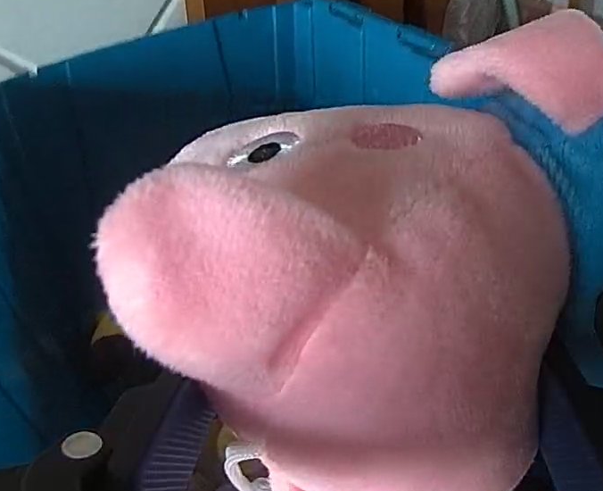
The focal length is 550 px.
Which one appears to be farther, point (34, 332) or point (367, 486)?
point (34, 332)

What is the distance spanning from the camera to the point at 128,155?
1.857 ft

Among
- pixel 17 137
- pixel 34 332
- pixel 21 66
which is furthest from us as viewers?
pixel 21 66

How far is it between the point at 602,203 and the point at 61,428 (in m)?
0.323

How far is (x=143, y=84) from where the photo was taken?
21.17 inches

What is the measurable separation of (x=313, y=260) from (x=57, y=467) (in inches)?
1.99

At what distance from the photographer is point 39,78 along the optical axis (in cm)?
48.3

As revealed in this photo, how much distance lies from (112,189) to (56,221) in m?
0.073

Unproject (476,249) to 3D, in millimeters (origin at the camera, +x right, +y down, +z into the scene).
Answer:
(29, 1, 88)

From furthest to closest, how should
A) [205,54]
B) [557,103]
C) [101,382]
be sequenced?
[205,54] > [101,382] > [557,103]

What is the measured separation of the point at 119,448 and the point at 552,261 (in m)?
0.082

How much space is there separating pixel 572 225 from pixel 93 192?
54.5 cm

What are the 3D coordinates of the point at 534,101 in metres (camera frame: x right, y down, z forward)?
(0.048, -0.029, 0.102)

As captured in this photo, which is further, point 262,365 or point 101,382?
point 101,382

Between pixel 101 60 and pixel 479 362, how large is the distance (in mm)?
521

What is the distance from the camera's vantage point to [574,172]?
0.098 meters

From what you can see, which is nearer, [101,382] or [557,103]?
[557,103]

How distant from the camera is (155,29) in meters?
0.747

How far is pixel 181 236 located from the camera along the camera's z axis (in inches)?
2.96

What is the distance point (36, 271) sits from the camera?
453 millimetres

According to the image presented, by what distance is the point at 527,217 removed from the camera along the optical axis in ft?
0.308

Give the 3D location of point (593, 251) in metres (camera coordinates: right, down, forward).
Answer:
(0.056, 0.002, 0.096)

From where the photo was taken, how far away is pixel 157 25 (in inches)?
29.37
